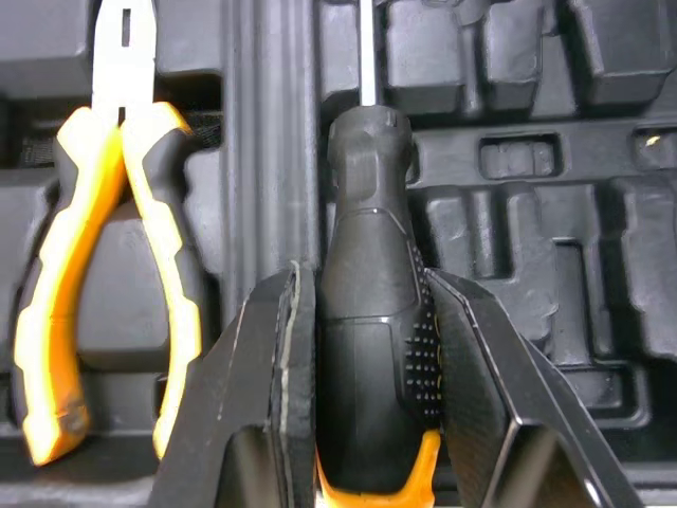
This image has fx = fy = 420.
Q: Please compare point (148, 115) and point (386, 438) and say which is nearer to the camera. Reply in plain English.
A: Point (386, 438) sits closer.
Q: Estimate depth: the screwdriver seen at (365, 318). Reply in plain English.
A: Somewhere near 8cm.
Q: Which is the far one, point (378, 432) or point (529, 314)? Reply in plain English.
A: Point (529, 314) is further.
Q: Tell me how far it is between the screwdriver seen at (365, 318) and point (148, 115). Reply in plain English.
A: Looks like 9cm.
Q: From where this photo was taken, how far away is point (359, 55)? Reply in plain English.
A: It's 12cm away.
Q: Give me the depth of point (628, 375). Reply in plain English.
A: Estimated at 11cm.
